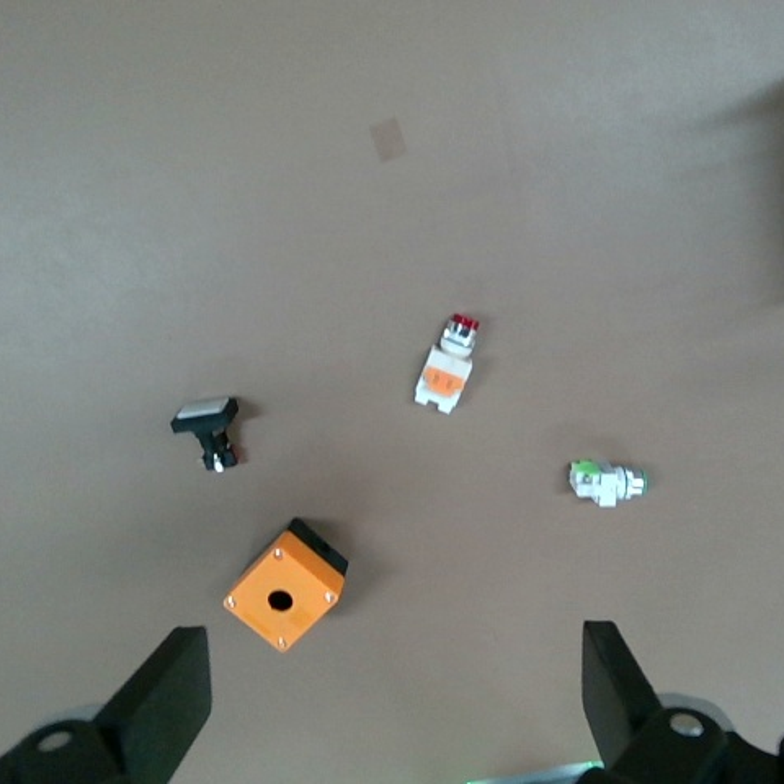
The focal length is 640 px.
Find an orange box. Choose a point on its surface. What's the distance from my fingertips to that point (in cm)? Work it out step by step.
Where the fingertips would meet: at (399, 638), depth ≈ 16.4 cm
Orange box: at (285, 587), depth ≈ 54.6 cm
Ahead = object depth - fingertip depth = 54.6 - 16.4 = 38.2 cm
Right of the fingertips ≈ -12.3 cm
Down from the fingertips ≈ 10.0 cm
Total distance = sqrt(ahead^2 + right^2 + down^2) = sqrt(38.2^2 + (-12.3)^2 + 10.0^2) = 41.4 cm
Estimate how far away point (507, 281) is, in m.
0.541
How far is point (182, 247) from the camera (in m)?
0.535
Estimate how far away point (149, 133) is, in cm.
51.3
